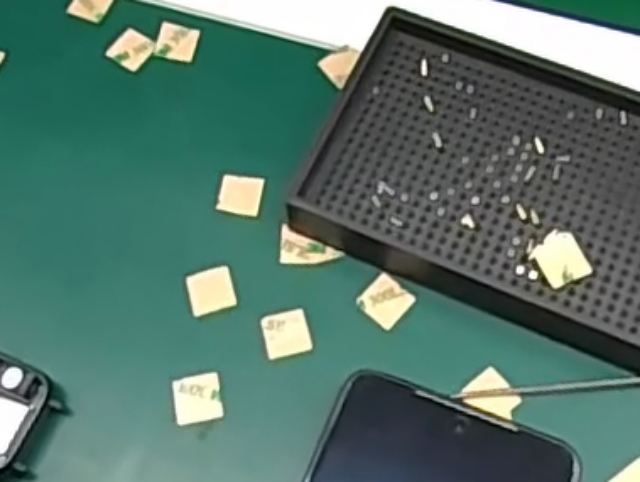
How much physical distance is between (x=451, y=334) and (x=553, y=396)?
0.128 feet

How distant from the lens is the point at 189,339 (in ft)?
1.135

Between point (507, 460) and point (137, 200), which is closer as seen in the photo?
point (507, 460)

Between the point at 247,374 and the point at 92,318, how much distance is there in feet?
0.199

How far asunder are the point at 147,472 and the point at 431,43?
0.604 feet

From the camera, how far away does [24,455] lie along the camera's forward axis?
328 mm

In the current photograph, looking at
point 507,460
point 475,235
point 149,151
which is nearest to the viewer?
point 507,460

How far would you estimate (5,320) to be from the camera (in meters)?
0.355

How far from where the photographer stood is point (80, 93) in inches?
15.44

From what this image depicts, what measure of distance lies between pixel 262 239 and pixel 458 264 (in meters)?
0.072

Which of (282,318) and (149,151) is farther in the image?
(149,151)

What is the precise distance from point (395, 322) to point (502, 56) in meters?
0.107

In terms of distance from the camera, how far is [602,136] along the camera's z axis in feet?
1.156

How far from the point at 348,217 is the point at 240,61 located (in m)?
0.087

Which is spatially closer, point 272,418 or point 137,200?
point 272,418

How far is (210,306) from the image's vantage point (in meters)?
0.350

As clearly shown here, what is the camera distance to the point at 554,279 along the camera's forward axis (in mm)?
330

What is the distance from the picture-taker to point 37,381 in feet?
1.092

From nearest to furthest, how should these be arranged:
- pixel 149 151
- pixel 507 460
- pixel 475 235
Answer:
pixel 507 460
pixel 475 235
pixel 149 151

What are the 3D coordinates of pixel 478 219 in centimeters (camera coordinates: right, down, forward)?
(5.5, -0.8, 34.2)

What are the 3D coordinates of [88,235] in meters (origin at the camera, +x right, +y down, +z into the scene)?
(-0.085, -0.002, 0.369)

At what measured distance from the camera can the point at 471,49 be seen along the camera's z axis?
36.8 cm

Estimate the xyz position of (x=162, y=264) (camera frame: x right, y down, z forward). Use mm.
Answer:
(-56, 8, 358)
